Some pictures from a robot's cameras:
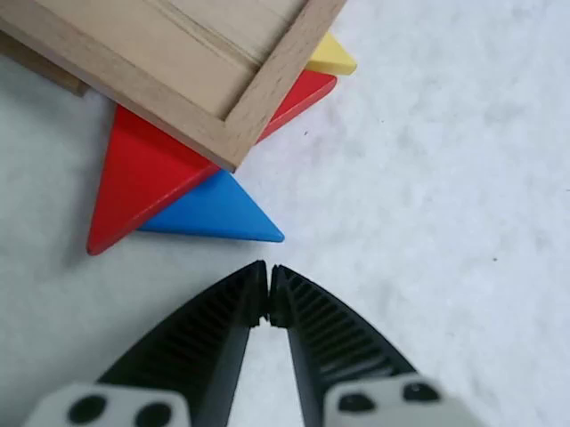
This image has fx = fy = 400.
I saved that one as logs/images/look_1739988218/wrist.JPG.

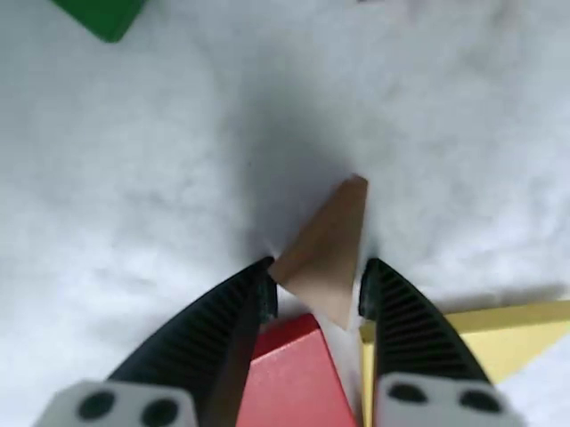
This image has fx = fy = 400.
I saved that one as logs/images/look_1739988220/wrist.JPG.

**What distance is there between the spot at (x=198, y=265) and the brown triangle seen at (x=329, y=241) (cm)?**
3.7 cm

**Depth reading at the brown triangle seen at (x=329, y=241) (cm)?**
10.8 cm

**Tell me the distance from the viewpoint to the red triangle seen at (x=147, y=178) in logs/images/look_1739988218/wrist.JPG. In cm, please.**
11.7 cm

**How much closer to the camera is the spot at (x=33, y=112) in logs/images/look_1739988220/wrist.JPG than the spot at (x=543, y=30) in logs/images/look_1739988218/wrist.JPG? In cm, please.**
6.6 cm

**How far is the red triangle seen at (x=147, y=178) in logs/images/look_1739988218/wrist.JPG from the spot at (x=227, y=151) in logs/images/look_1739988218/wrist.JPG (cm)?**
2.4 cm

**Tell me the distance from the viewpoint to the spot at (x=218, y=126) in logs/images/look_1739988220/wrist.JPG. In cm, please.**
9.5 cm

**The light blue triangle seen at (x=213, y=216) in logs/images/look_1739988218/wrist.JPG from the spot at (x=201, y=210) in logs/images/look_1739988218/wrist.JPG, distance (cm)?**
0.4 cm

